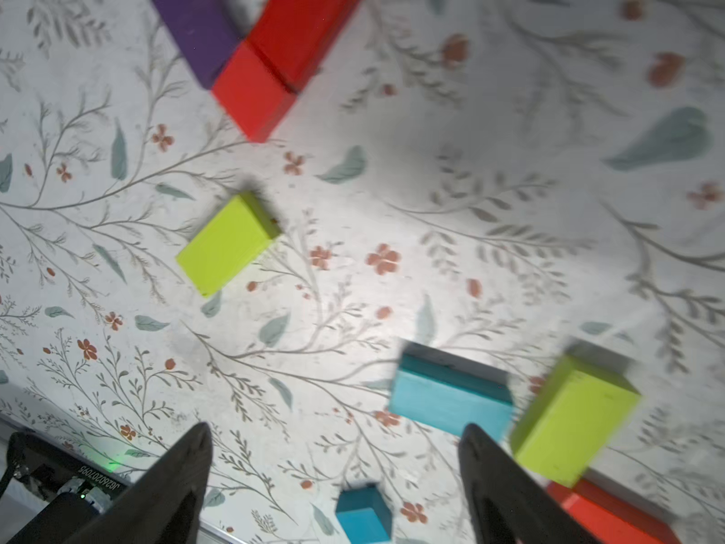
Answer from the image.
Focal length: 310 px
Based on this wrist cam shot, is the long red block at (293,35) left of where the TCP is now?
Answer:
yes
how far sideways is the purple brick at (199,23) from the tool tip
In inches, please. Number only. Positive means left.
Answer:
2.7
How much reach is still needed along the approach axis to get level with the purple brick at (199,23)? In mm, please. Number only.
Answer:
115
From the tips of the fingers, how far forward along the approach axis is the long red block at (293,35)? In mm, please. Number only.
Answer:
98
